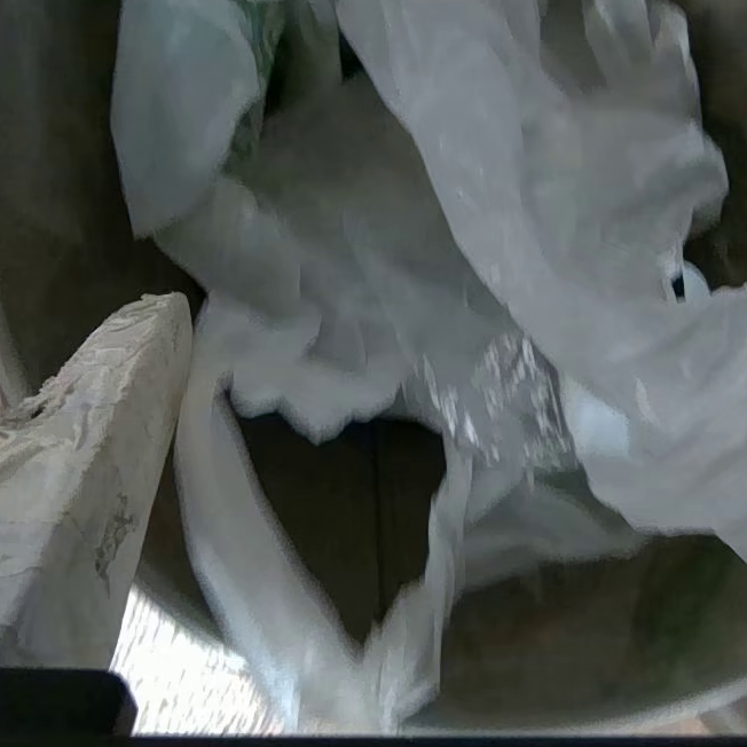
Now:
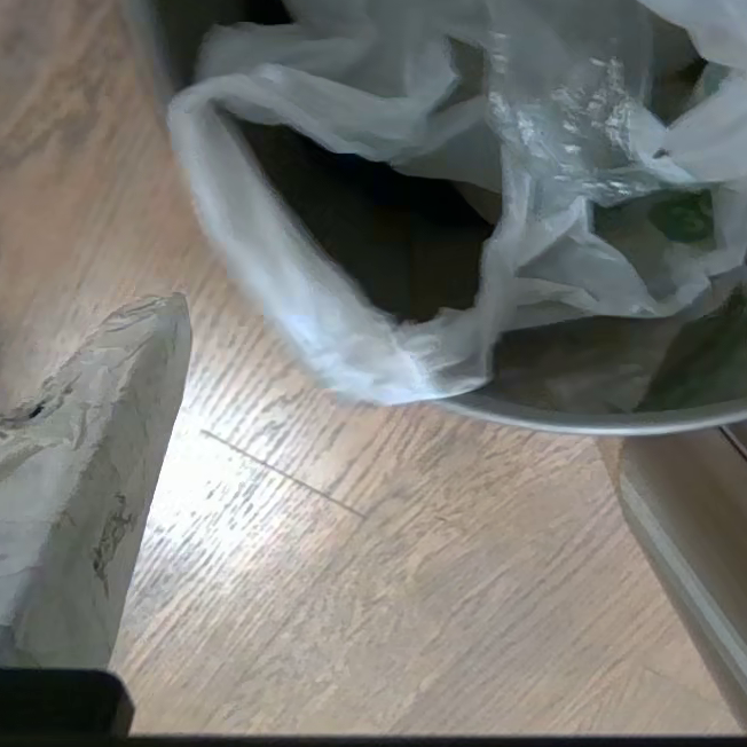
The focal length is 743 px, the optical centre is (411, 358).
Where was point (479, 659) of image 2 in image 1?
out of view
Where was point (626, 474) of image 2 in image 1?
hidden
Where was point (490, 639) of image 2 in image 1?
out of view
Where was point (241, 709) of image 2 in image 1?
out of view
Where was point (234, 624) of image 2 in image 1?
out of view
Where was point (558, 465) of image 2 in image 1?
hidden
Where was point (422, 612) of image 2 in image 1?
out of view
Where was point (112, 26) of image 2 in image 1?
hidden
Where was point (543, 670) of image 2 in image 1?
out of view
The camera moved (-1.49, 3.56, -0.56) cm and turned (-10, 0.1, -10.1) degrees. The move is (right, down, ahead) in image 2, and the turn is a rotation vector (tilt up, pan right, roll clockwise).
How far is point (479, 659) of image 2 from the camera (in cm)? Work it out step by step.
Same point in image 1: out of view, so can't triangulate
Estimated depth ≈ 57.9 cm
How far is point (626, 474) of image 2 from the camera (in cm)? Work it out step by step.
Same point in image 1: hidden, so can't triangulate
Estimated depth ≈ 50.7 cm
